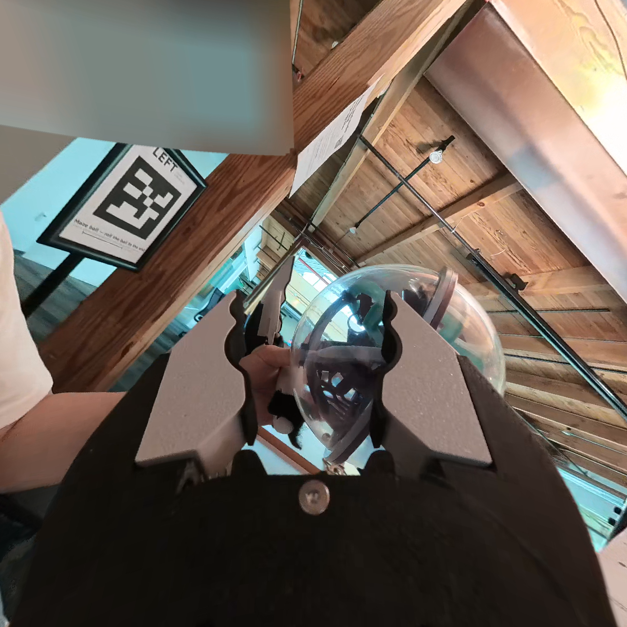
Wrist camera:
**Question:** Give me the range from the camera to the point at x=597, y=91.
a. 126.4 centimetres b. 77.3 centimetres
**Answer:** a. 126.4 centimetres

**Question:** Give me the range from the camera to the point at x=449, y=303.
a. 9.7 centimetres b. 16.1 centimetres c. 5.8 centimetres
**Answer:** b. 16.1 centimetres

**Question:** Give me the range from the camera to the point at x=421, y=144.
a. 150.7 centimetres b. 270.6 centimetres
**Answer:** b. 270.6 centimetres

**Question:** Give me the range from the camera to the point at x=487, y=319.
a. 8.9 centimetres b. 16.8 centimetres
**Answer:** b. 16.8 centimetres

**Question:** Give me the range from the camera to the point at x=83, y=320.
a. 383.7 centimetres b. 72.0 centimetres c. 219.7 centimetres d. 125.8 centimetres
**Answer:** b. 72.0 centimetres

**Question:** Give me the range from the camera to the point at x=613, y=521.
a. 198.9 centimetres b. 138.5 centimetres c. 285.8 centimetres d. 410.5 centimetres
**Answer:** d. 410.5 centimetres

